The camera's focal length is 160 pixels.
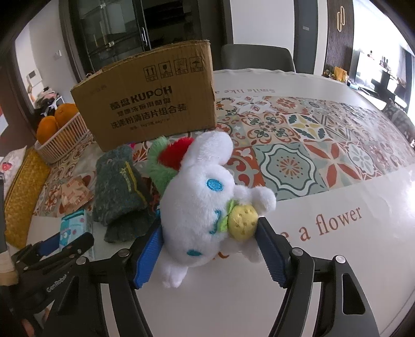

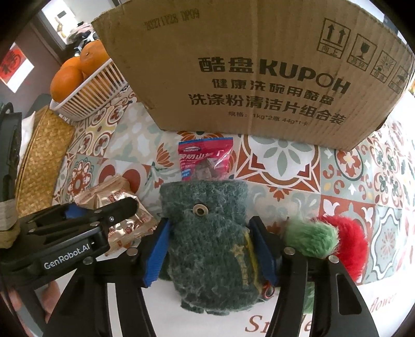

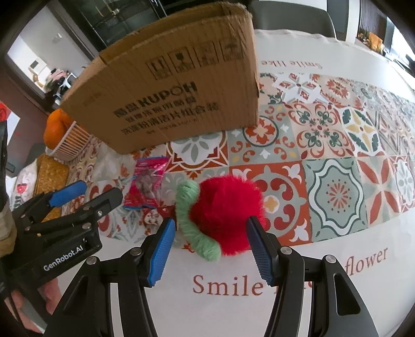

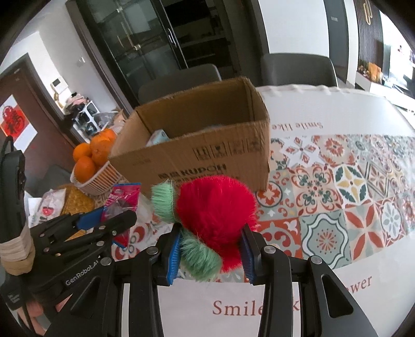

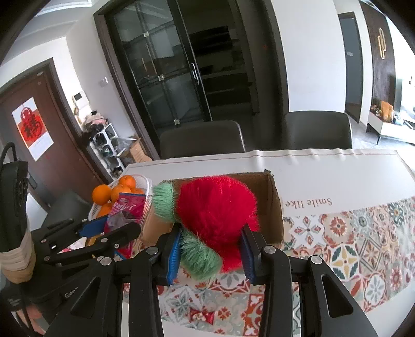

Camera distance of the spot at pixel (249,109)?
The camera is 266.6 centimetres from the spot at pixel (249,109).
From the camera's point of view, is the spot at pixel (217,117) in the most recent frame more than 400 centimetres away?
No.
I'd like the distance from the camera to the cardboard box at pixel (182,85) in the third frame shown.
Its depth is about 13.5 centimetres.
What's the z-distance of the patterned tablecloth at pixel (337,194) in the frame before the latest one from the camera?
Looks like 22.4 centimetres.
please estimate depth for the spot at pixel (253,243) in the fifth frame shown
That's 8.3 centimetres.
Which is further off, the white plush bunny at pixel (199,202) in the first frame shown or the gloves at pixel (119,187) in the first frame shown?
Probably the gloves.
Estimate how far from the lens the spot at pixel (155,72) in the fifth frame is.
121.8 centimetres.
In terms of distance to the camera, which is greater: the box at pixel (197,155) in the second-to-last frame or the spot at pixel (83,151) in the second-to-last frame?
That's the spot at pixel (83,151) in the second-to-last frame.
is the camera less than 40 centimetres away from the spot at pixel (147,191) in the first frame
Yes.
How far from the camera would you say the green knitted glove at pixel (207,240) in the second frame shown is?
The green knitted glove at pixel (207,240) in the second frame shown sits about 9.6 centimetres away.
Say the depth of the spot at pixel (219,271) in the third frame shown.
15.7 centimetres, roughly.
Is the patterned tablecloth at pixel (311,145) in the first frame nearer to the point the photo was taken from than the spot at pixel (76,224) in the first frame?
No.
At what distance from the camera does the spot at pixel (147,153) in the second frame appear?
I'd say 17.9 centimetres.
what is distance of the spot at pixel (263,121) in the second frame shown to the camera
13.0 centimetres or so.
